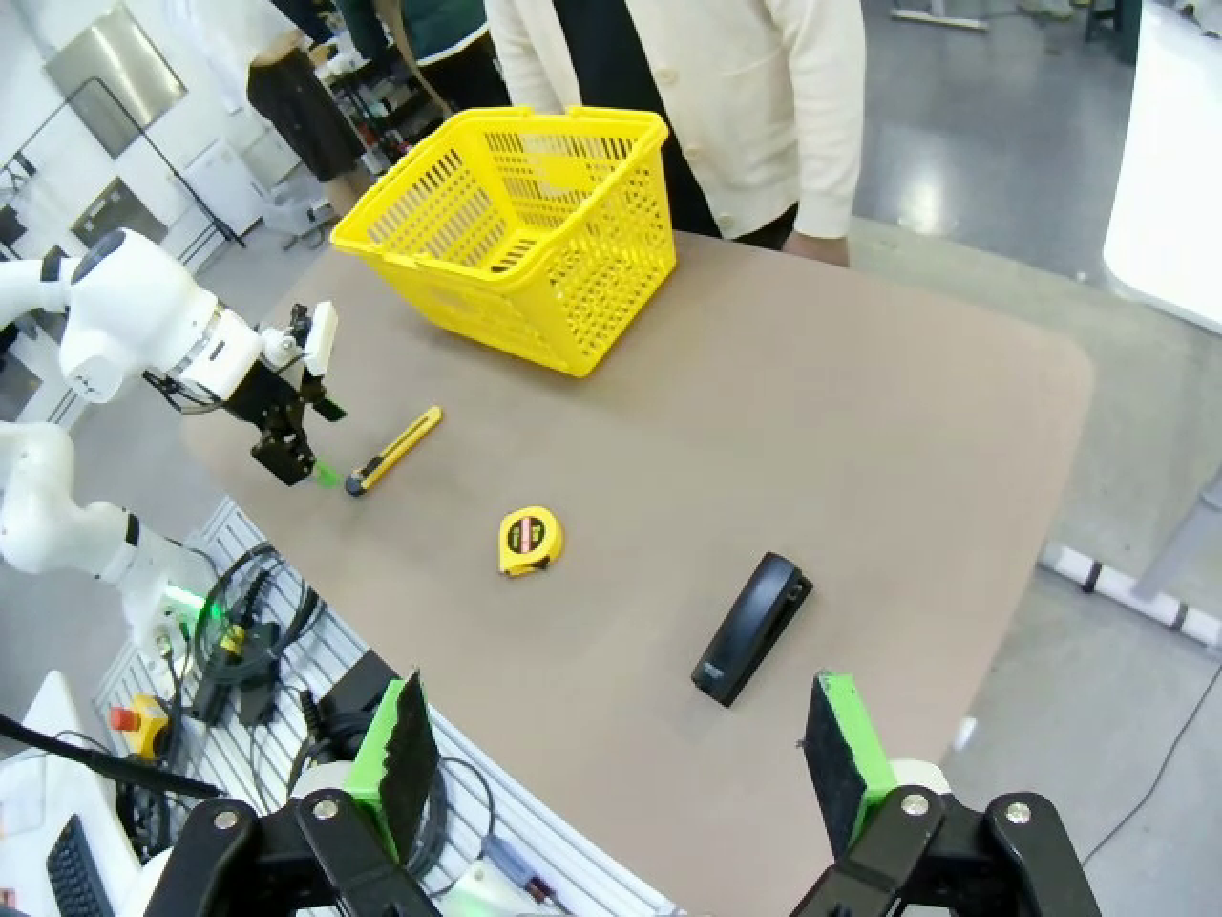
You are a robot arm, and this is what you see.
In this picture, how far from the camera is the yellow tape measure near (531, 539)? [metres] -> It's about 0.629 m away.
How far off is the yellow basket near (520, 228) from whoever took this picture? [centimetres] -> 90.8 cm.
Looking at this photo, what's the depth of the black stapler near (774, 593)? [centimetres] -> Looks like 48.9 cm.
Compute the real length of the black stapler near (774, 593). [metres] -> Probably 0.113 m.
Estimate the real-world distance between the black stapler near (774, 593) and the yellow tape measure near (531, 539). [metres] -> About 0.238 m, straight-line.
